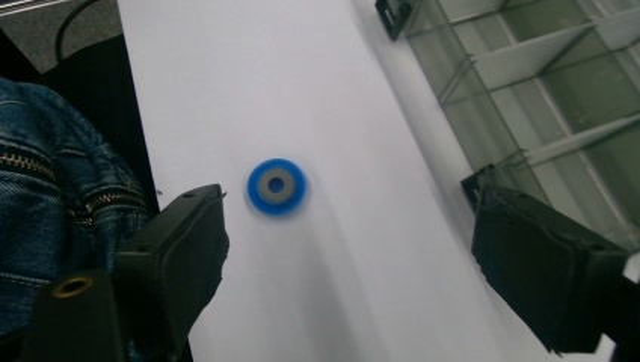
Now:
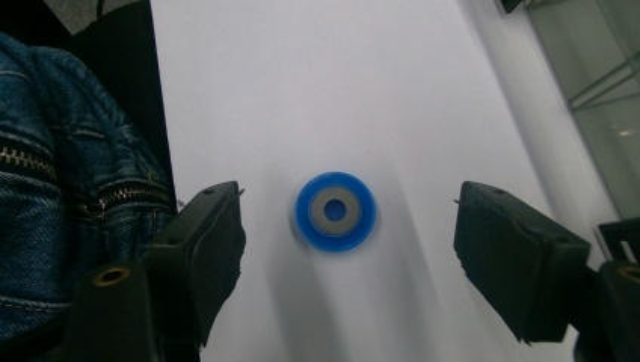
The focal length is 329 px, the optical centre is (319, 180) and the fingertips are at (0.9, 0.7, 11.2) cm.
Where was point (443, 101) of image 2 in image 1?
[352, 104]
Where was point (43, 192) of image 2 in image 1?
[48, 190]
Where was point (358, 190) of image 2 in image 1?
[292, 170]
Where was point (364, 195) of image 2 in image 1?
[297, 173]
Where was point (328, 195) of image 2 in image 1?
[271, 174]
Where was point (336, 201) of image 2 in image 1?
[277, 179]
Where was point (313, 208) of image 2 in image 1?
[260, 185]
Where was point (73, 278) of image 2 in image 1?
[70, 264]
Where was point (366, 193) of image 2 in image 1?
[298, 172]
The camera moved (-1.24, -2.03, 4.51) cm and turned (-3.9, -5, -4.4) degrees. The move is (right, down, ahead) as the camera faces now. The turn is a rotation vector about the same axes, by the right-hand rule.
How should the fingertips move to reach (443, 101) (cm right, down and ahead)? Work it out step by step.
Match in image 1: (352, 104)
Lens distortion: small
With the camera's turn undone = (352, 104) rotated by (3.9, 5, 4.4) degrees = (389, 83)
Disparity in x = 389 - 443 = -54 px
Pixels from centre = 389 - 319 = 70 px
Depth = (focal length * move right - pixels from centre * move ahead) / disparity = (329 * (-1.24) - 70 * 4.51) / (-54) = (-407.96 - 315.7) / (-54) = -723.66 / (-54) = 13.4 cm
Right of the camera = (x - centre x) * depth / focal length = (443 - 319) * 13.4 / 329 = 5.1 cm
Down from the camera = (y - centre y) * depth / focal length = (101 - 180) * 13.4 / 329 = -3.2 cm
From the fingertips = (right, down, depth) - fingertips = (5.1, -3.2, 13.4) - (0.9, 0.7, 11.2) = (4.2, -3.9, 2.2) cm
Would closing now pinch that exact spot? no
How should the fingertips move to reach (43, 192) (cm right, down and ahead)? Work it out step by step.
Match in image 1: (48, 190)
Lens distortion: small
With the camera's turn undone = (48, 190) rotated by (3.9, 5, 4.4) degrees = (93, 149)
Disparity in x = 93 - 43 = 50 px
Pixels from centre = 93 - 319 = -226 px
Depth = (focal length * move right - pixels from centre * move ahead) / disparity = (329 * (-1.24) - (-226) * 4.51) / 50 = (-407.96 - (-1019.26)) / 50 = 611.3 / 50 = 12.2 cm
Right of the camera: about -10.4 cm
Down from the camera: about 0.4 cm
From the fingertips = (right, down, depth) - fingertips = (-10.4, 0.4, 12.2) - (0.9, 0.7, 11.2) = (-11.3, -0.3, 1.0) cm
Would closing now pinch that exact spot? no
